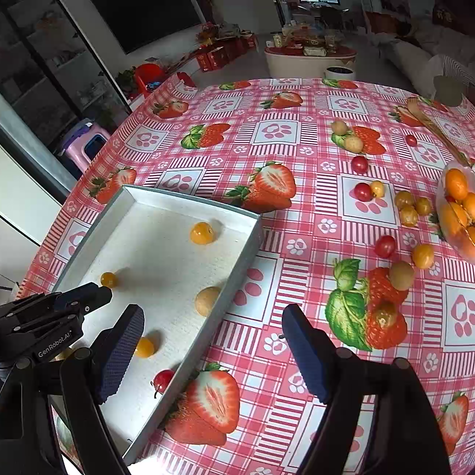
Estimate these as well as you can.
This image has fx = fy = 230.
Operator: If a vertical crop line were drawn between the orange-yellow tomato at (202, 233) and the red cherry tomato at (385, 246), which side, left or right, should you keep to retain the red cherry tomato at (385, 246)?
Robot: Right.
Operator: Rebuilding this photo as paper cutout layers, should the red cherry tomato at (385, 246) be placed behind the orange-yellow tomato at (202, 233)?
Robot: No.
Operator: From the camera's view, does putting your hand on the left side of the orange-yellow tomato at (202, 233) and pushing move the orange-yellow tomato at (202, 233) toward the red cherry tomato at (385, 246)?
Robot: Yes.
